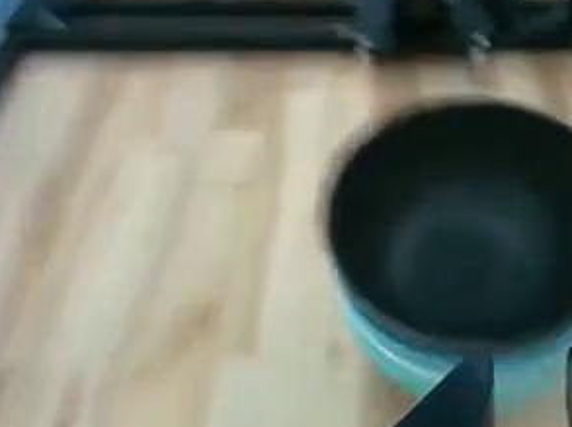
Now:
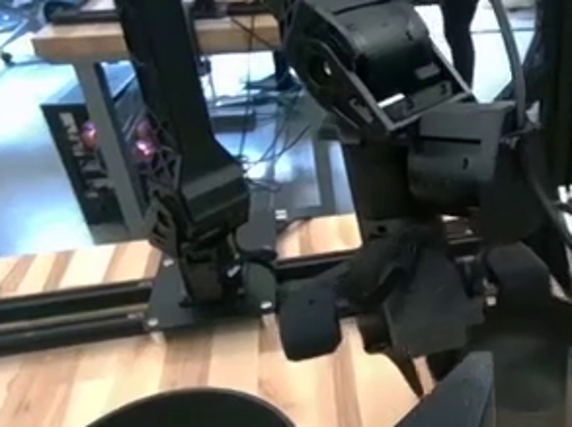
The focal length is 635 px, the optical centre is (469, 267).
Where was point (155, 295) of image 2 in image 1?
[360, 13]
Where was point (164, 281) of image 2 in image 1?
[370, 0]
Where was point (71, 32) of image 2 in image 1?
out of view
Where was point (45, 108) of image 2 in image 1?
out of view
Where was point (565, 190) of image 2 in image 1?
out of view
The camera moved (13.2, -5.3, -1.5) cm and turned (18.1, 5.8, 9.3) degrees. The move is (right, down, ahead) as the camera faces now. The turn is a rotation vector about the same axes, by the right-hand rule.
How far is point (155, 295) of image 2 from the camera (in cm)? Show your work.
Same point in image 1: (360, 13)
Lens distortion: small
With the camera's turn undone = (360, 13) rotated by (-18.1, -5.8, -9.3) degrees = (279, 247)
Disparity in x = 279 - 155 = 124 px
Pixels from centre = 279 - 469 = -190 px
Depth = (focal length * move right - pixels from centre * move ahead) / disparity = (635 * 13.2 - (-190) * (-1.5)) / 124 = (8382 - 285) / 124 = 8097 / 124 = 65.3 cm
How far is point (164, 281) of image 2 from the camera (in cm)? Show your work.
Same point in image 1: (370, 0)
Lens distortion: small
With the camera's turn undone = (370, 0) rotated by (-18.1, -5.8, -9.3) degrees = (288, 234)
Disparity in x = 288 - 164 = 124 px
Pixels from centre = 288 - 469 = -181 px
Depth = (focal length * move right - pixels from centre * move ahead) / disparity = (635 * 13.2 - (-181) * (-1.5)) / 124 = (8382 - 271.5) / 124 = 8110.5 / 124 = 65.4 cm
